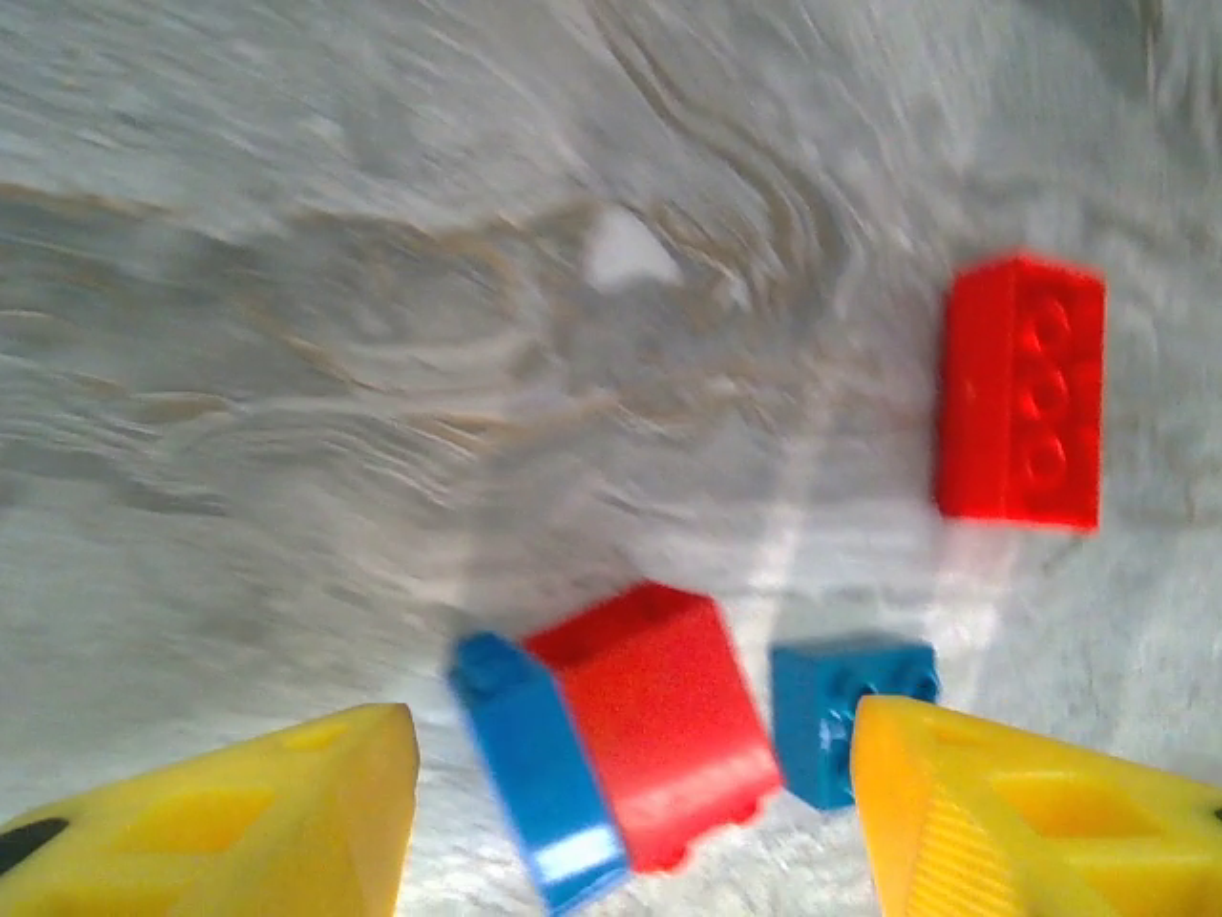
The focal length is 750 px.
Q1. Is the red lego located at x=642, y=663 too wide for gripper fingers that max out at 60 mm?
(1) No
(2) Yes
A1. (1)

Q2. In camera-relative terms, what left/right, up/down and forward/back movement carries the red lego located at x=642, y=663 to the position of the blue lego located at x=537, y=763? [mm]
A2. left 17 mm, down 14 mm, back 7 mm

